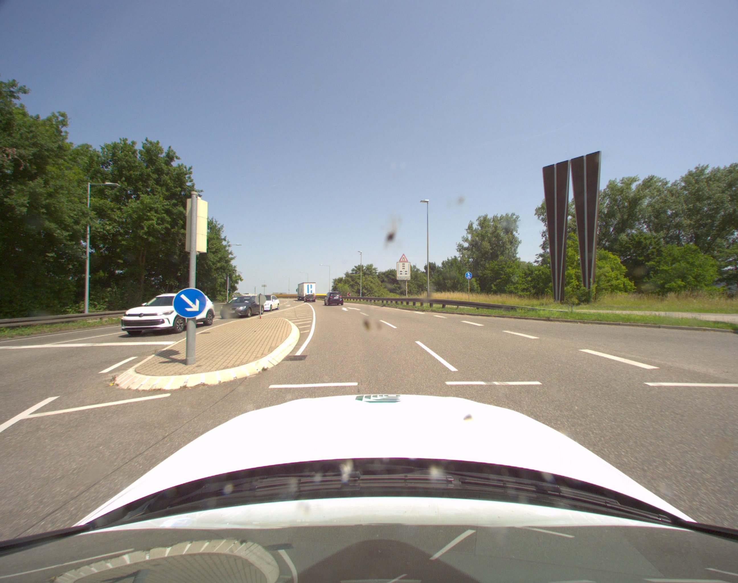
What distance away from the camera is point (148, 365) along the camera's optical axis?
5574 millimetres

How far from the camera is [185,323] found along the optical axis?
39.1 ft

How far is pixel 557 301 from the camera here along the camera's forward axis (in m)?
22.3

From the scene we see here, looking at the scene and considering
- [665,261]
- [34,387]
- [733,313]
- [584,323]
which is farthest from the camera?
[665,261]

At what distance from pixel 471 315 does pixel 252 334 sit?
10211 mm

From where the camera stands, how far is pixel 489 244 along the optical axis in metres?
71.1

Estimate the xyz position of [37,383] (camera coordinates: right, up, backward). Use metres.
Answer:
(-5.91, -1.62, -4.84)

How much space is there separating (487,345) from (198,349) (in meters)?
7.34

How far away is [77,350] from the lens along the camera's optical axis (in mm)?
7953

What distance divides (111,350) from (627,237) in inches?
3181

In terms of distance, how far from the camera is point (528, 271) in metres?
61.1

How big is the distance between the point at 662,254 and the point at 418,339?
64898 mm

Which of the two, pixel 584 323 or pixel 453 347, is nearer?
pixel 453 347

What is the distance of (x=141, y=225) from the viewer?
19.0 meters

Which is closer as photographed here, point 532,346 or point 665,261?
point 532,346

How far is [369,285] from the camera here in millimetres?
58010

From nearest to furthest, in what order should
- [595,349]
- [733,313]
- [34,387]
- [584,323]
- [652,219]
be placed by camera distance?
1. [34,387]
2. [595,349]
3. [584,323]
4. [733,313]
5. [652,219]

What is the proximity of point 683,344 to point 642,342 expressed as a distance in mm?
709

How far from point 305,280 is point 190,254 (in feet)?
106

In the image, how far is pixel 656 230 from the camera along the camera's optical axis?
191 feet

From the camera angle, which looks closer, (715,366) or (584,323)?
(715,366)

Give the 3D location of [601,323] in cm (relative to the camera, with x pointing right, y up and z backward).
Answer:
(843, -123, -1026)

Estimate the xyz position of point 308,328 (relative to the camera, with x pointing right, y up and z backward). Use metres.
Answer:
(-2.80, -1.60, -11.71)
